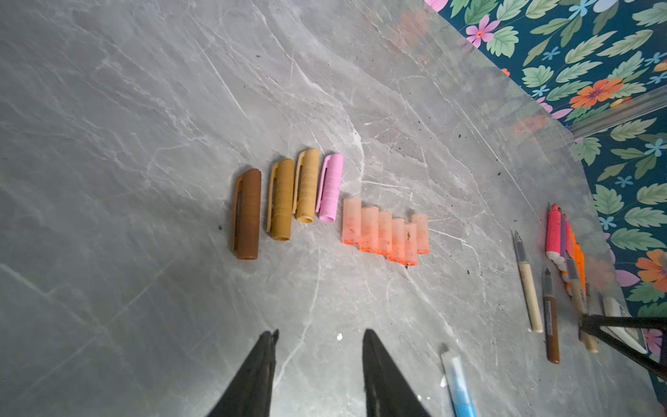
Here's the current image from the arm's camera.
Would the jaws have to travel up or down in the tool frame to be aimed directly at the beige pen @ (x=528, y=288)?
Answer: It's down.
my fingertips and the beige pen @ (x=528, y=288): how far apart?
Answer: I'd put it at 348 mm.
